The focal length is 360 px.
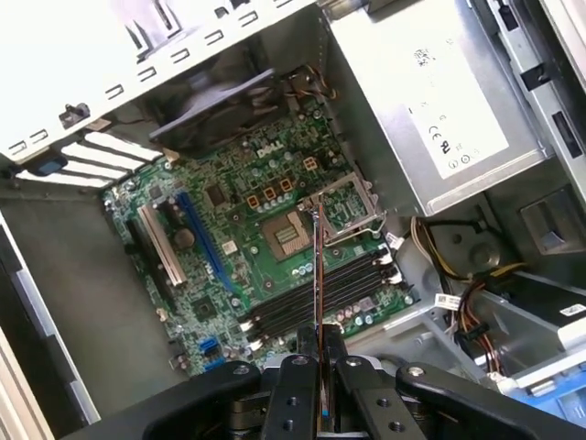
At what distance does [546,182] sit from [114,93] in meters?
0.276

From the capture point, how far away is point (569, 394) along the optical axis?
203 millimetres

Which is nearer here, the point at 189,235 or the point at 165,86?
the point at 165,86

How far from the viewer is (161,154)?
366 millimetres

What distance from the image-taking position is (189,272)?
37.1 cm

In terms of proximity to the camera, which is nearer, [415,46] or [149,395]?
[415,46]

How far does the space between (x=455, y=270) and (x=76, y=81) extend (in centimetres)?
44.4

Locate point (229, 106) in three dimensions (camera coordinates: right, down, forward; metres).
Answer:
(-0.044, -0.080, 0.246)

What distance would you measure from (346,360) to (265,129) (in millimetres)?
281

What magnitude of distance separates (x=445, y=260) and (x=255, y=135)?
22.6 cm

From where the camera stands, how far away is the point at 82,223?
33.8 centimetres

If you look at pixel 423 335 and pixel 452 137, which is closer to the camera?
pixel 452 137

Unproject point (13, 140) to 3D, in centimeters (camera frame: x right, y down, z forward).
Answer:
(-16.7, -4.9, 21.3)

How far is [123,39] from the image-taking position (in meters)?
0.379

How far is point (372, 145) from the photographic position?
0.261 metres

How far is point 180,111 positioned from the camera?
22.7cm

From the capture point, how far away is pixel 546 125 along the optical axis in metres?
0.198

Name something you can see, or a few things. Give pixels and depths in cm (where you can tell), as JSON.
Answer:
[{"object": "ram", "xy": [318, 276]}, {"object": "power supply", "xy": [430, 110], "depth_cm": 21.1}]
